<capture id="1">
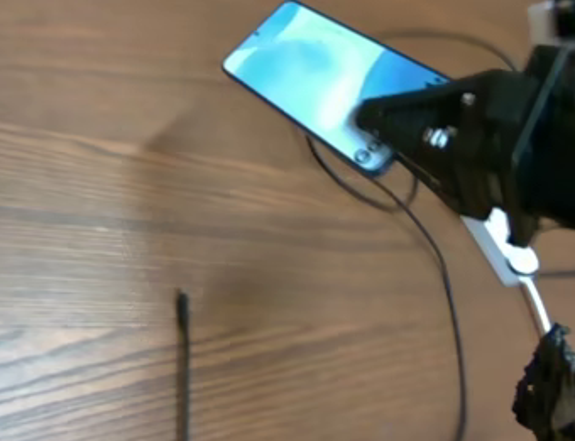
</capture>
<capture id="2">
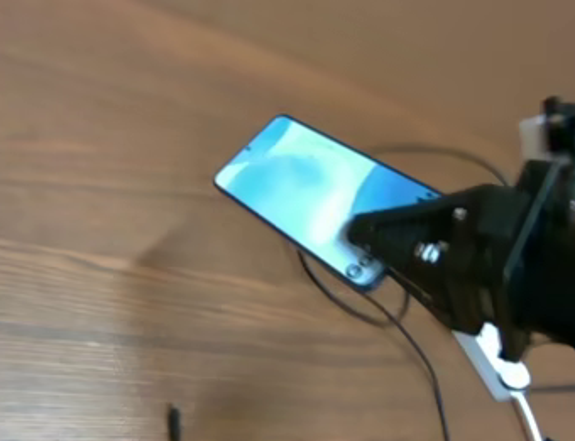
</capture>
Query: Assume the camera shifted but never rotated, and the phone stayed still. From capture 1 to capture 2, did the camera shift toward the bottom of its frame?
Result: no
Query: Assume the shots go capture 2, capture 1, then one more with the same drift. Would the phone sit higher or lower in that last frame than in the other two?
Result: higher
